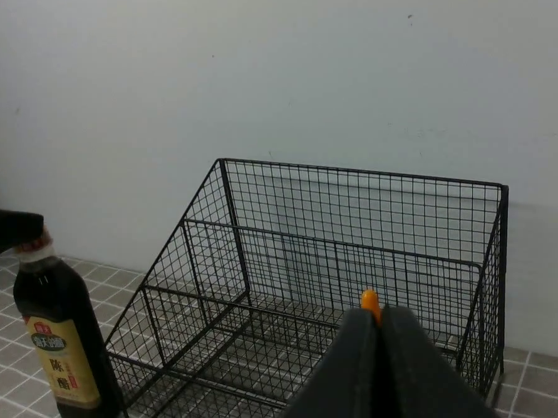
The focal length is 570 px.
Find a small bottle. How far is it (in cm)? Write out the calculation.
Pixel: (51, 293)
Opposite edges: (32, 341), (94, 316)
Apparent size = √((94 - 32)² + (341 - 316)²) = 67 px
Physical size ≈ 7.4 cm
Distance = focal length × physical size / apparent size = 570 × 7.4 / 67 = 63.0 cm
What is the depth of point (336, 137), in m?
0.694
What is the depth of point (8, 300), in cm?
98.8
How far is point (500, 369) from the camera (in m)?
0.657
